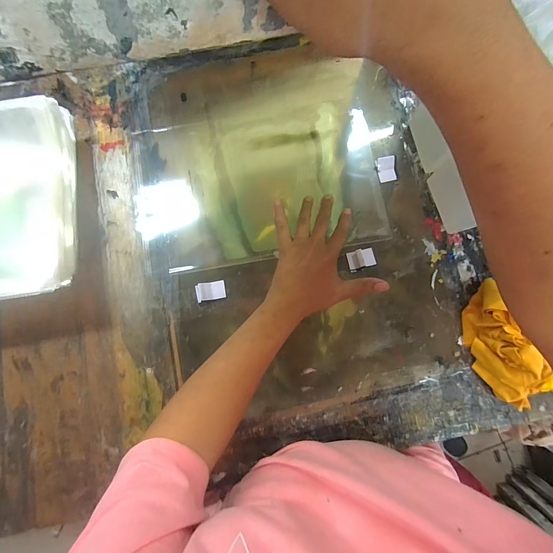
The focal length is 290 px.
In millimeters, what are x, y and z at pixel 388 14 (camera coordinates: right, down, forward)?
(47, -109, 123)

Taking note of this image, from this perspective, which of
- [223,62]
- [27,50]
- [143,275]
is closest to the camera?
[27,50]

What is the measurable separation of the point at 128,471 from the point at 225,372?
124 millimetres

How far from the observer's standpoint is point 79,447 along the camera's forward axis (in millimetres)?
406

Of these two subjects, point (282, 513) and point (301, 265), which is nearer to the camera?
point (282, 513)

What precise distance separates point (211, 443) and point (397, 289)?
1.047ft

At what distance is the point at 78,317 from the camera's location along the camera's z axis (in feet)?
1.442

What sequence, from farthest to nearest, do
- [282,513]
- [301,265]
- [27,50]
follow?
[301,265], [282,513], [27,50]

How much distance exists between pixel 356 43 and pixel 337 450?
0.379m

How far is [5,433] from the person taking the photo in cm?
40.9

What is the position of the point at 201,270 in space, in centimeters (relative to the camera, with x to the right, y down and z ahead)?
(-11.3, -0.9, 44.2)

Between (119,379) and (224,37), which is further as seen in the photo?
(119,379)

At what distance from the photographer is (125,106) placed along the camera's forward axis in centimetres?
49.3

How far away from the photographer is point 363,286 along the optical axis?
0.407m

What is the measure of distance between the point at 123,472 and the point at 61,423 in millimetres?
204

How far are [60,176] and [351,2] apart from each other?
1.444ft

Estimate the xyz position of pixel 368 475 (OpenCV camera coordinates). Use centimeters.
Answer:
(8.9, 19.3, 28.4)

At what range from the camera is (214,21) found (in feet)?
0.484

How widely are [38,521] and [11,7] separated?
54.7 centimetres

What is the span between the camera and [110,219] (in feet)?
1.511

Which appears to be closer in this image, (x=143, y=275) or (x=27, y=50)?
(x=27, y=50)

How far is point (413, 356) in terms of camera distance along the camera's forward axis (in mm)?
420

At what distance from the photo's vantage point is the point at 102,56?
150mm
